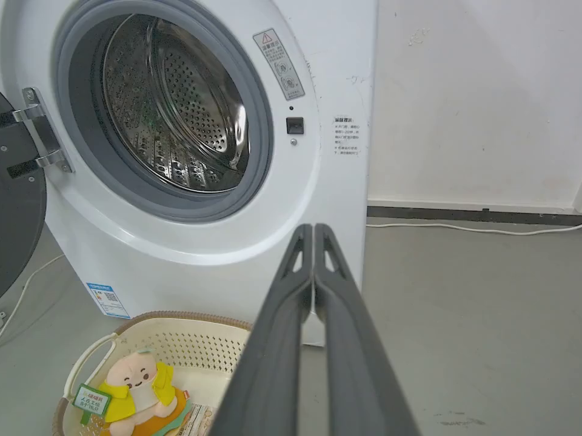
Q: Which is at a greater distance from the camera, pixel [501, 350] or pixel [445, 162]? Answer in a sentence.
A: I think pixel [445, 162].
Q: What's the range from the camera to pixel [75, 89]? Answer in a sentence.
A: Pixel [75, 89] sits about 0.449 m away.
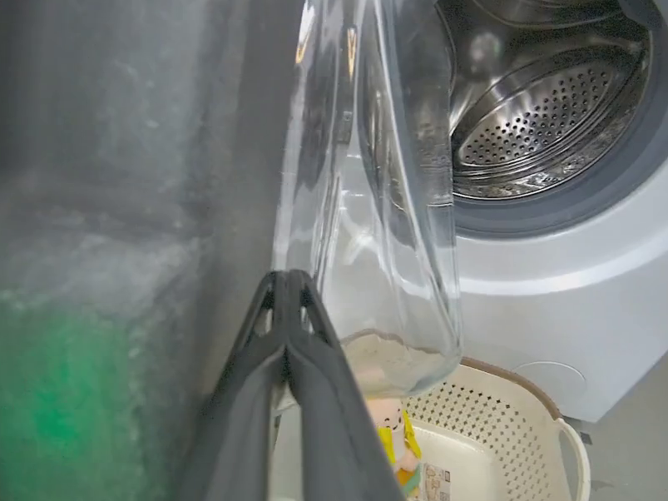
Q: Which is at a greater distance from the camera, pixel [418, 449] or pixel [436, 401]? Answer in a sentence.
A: I think pixel [436, 401].
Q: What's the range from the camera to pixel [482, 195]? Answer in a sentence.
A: Pixel [482, 195] sits about 0.571 m away.
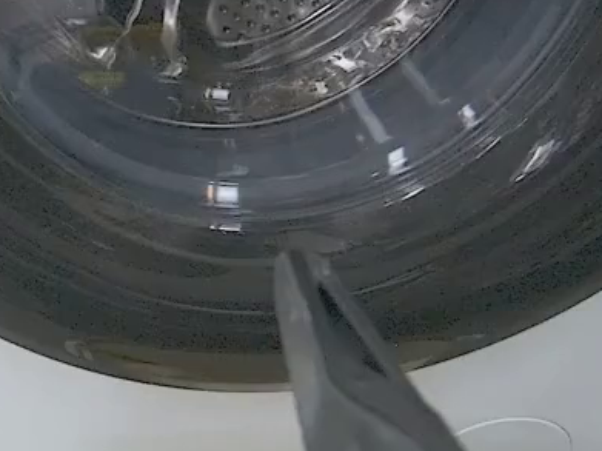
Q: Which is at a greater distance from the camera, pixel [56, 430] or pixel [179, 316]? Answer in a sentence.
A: I think pixel [56, 430].
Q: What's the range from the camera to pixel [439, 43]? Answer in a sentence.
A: Pixel [439, 43] sits about 0.426 m away.
